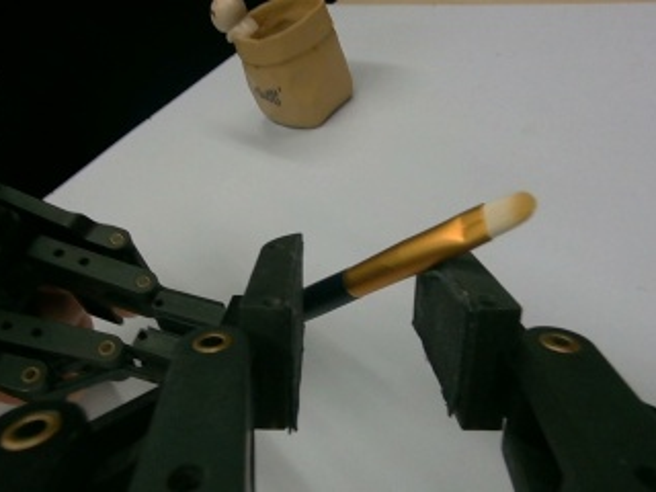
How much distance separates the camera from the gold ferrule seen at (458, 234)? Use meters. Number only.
0.079
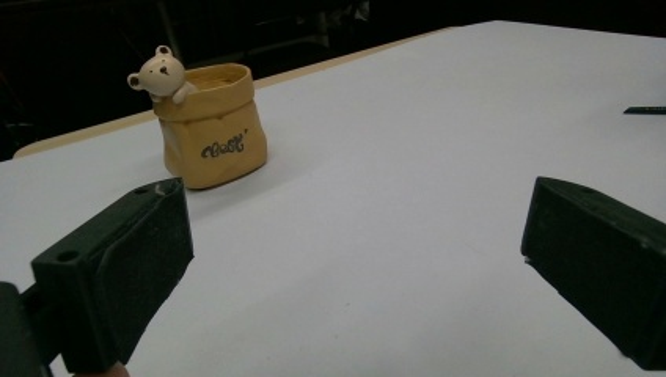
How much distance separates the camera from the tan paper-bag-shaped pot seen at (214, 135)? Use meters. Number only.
0.251
